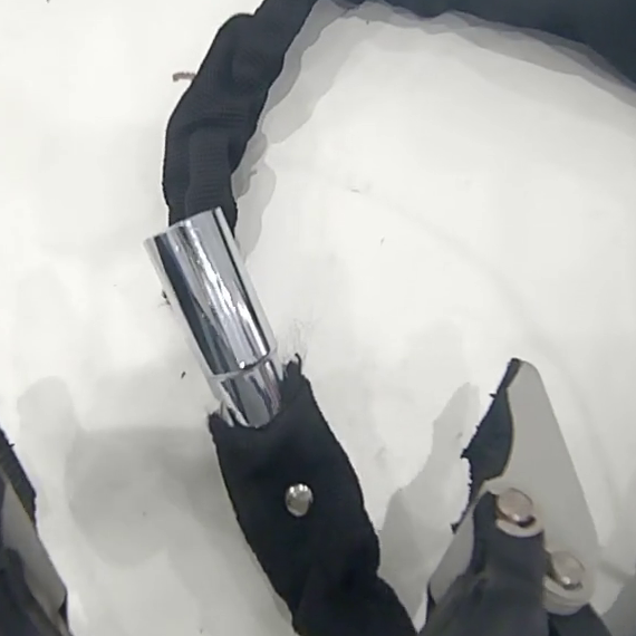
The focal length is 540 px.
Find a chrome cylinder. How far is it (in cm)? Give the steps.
Pixel: (196, 258)
Endpoints: (181, 221), (264, 425)
Span in pixels = √((264 − 181)² + (425 − 221)²) = 220 px
Physical span ≈ 4.7 cm
Depth = focal length × physical span ÷ span in pixels = 540 × 4.7 ÷ 220 = 11.5 cm
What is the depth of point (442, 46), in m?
0.170
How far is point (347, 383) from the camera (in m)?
0.145
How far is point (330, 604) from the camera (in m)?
0.119
